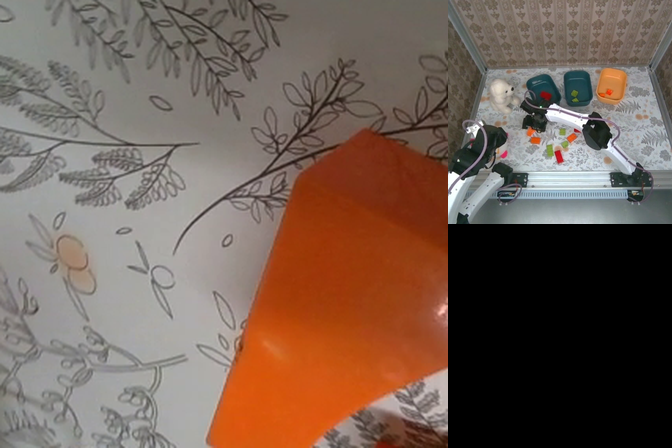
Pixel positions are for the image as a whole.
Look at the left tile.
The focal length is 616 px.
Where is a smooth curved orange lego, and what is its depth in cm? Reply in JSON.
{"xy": [370, 289], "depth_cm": 9.3}
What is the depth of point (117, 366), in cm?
17.5
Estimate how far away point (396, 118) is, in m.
0.114
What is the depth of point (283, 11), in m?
0.115
